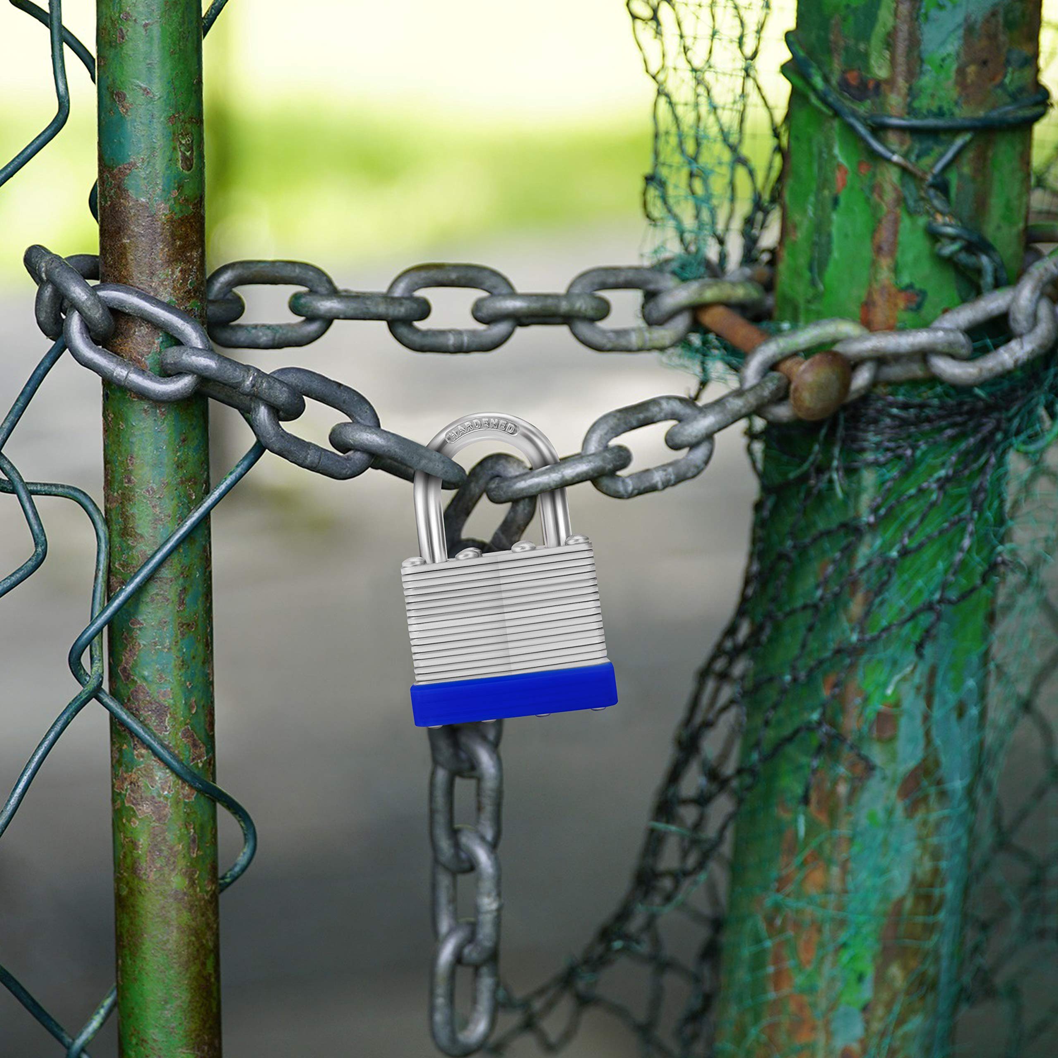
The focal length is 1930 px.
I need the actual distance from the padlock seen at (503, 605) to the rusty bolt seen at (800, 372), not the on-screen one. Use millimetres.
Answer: around 85 mm
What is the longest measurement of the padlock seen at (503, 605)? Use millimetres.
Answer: around 65 mm
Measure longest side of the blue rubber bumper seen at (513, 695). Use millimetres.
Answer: around 44 mm
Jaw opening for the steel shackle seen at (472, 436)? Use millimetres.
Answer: around 32 mm
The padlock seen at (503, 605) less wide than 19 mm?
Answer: no
